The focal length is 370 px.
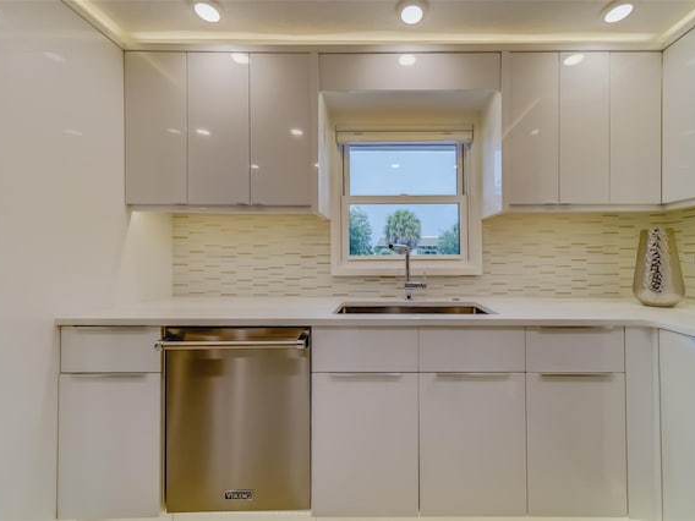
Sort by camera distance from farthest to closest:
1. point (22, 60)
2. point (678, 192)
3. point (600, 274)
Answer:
1. point (600, 274)
2. point (678, 192)
3. point (22, 60)

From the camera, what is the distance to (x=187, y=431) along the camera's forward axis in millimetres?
1481

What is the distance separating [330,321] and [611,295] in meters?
1.73

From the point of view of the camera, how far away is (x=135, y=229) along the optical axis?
6.17 ft

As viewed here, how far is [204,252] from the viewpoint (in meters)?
2.20

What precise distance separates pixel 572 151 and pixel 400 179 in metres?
0.88

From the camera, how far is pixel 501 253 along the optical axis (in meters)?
2.22

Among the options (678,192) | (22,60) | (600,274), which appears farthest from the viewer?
(600,274)

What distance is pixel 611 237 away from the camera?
86.3 inches

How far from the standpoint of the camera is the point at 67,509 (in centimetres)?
143

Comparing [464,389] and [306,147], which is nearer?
[464,389]

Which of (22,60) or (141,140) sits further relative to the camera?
(141,140)

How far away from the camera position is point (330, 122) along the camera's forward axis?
7.19ft

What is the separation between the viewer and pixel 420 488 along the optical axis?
1483 millimetres

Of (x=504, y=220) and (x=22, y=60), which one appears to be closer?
(x=22, y=60)

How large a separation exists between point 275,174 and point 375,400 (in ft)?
3.74

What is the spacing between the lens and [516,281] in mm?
2211

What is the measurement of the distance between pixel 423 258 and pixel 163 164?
1.51 meters

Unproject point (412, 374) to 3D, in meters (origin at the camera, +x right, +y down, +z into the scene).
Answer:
(0.26, 0.46, 1.49)

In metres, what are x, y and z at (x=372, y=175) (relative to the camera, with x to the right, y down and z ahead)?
(0.15, -0.52, 2.28)

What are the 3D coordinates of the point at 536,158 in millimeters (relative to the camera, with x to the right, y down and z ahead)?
(921, -500, 1849)

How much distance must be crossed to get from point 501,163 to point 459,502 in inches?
59.5

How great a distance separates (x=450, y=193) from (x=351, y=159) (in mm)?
638
